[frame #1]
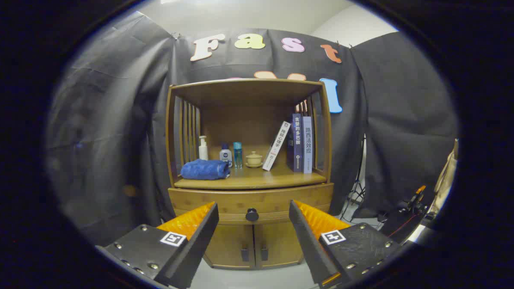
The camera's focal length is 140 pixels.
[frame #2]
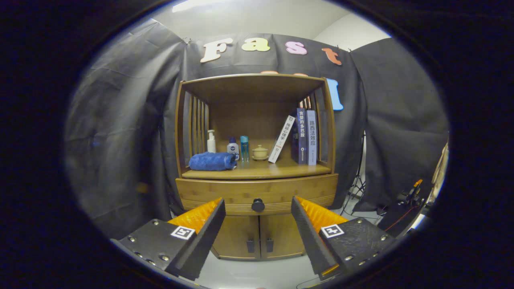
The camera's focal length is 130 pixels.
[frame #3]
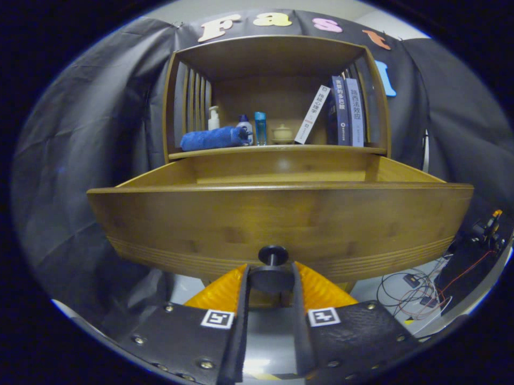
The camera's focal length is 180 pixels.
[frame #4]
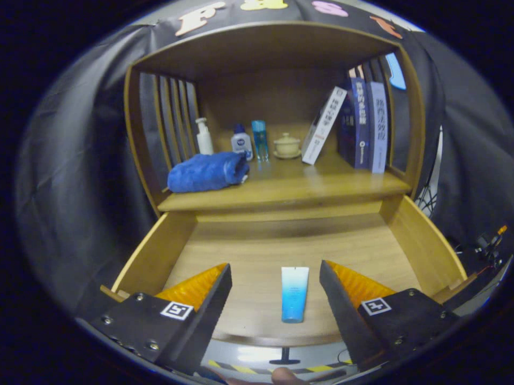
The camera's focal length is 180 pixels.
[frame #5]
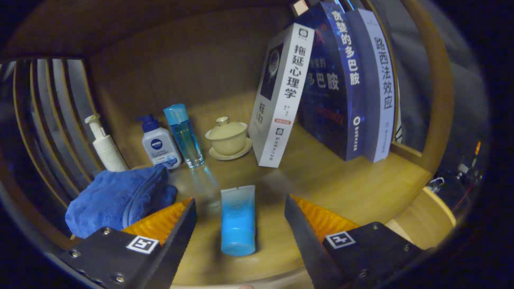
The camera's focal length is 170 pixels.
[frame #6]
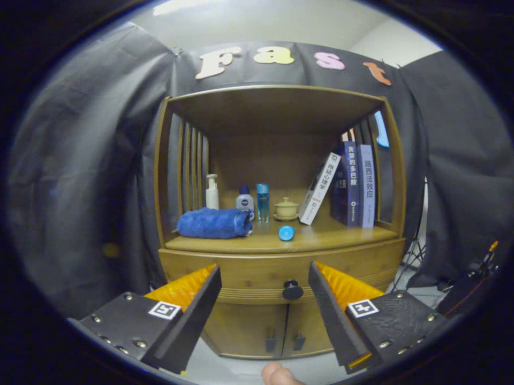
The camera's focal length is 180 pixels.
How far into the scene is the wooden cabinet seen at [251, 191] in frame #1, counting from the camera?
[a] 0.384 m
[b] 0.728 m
a
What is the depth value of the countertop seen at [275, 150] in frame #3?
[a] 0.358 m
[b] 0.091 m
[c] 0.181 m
a
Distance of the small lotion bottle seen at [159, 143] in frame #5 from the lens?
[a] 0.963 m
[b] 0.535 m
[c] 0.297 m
c
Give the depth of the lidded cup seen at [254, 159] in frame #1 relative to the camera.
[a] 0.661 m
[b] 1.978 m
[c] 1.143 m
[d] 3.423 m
a
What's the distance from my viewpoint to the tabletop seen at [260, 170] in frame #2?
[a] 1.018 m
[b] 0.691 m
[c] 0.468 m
c
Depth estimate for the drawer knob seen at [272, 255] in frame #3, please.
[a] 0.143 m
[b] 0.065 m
a
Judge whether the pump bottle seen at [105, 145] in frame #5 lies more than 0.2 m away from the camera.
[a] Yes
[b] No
a
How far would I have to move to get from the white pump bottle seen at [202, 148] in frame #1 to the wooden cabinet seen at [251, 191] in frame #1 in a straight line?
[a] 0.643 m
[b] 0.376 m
b
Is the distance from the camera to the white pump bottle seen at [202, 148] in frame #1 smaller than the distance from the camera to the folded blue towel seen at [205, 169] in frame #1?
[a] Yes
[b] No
b
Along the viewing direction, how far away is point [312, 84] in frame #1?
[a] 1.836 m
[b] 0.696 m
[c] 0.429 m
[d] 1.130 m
c
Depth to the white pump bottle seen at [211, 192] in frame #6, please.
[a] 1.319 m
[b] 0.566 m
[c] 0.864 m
b
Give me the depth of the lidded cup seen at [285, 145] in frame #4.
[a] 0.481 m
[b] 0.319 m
a
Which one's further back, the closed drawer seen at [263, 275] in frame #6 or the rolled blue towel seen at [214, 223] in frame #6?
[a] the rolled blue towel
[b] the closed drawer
a
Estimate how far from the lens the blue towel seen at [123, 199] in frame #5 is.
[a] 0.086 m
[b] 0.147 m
b
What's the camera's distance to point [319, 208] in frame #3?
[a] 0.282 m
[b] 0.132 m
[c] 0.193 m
b
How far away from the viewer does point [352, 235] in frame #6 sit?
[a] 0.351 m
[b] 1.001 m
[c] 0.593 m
a
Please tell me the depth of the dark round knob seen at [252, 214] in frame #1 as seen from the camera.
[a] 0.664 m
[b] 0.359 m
b
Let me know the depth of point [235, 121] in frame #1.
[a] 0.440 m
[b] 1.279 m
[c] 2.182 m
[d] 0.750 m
d
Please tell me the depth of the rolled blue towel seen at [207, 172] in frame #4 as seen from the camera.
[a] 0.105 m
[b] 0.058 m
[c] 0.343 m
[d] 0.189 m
c
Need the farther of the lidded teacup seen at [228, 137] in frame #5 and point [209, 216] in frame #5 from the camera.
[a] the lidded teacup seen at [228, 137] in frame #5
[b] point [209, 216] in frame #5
a
